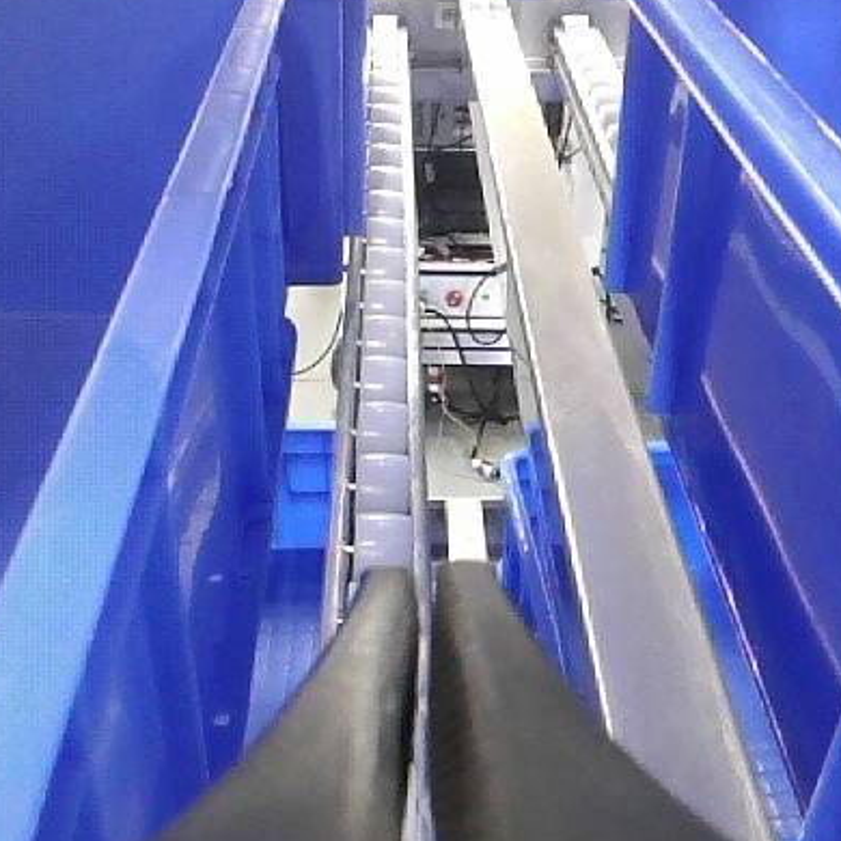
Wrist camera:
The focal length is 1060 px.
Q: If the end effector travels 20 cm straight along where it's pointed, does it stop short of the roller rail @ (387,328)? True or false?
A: True.
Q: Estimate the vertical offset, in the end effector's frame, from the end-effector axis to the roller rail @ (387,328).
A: Down: 10.3 cm.
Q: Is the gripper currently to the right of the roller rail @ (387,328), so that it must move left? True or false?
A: True.
